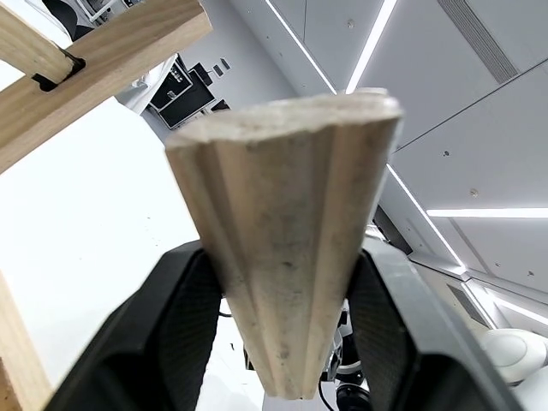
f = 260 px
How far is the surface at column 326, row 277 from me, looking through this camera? ~7.5 centimetres
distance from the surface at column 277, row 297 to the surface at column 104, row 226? ~32.8 centimetres
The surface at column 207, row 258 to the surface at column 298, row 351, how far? ~5.9 centimetres
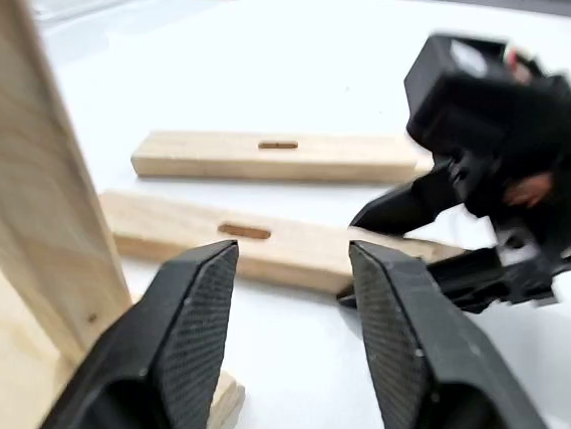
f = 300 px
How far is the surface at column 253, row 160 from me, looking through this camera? ~24.1 centimetres
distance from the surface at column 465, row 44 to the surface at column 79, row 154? ~12.5 centimetres
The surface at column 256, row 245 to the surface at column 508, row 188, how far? ~12.2 centimetres
